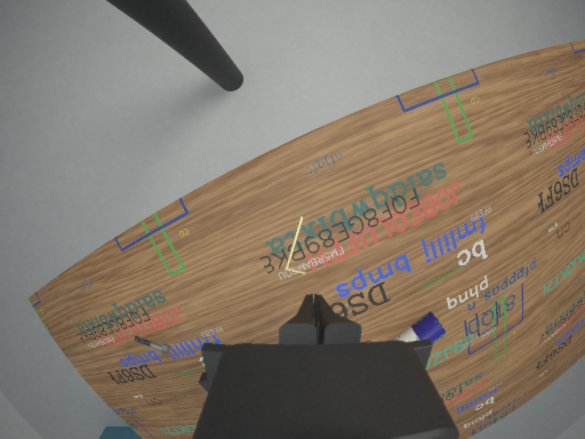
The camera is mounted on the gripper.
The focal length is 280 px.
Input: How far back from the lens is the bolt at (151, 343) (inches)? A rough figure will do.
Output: Roughly 11 in
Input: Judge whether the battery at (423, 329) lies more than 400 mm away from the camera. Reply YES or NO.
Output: NO
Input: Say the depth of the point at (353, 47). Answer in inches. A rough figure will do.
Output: Roughly 34 in
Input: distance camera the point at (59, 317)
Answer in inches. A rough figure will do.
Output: Roughly 12 in
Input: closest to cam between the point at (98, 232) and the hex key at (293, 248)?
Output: The hex key at (293, 248)
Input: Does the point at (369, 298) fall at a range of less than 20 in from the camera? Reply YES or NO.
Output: YES
